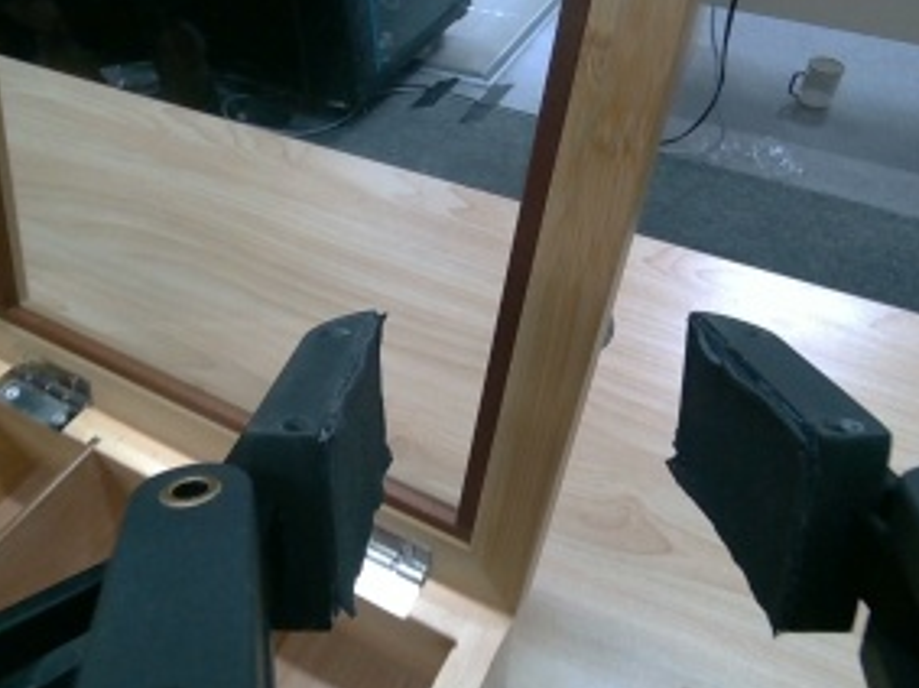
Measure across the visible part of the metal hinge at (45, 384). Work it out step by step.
Real size ≈ 1.9 cm
Edges: (29, 416), (54, 367)
Apparent size = √((54 − 29)² + (416 − 367)²) = 55 px
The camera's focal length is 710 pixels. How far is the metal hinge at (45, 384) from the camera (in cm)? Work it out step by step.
Distance = focal length × real size / apparent size = 710 × 1.9 / 55 = 24.5 cm
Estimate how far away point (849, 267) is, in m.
1.35
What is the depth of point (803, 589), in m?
0.07
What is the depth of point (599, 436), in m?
0.32
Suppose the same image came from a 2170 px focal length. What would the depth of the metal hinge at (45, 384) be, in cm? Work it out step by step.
Distance = focal length × real size / apparent size = 2170 × 1.9 / 55 = 75.0 cm
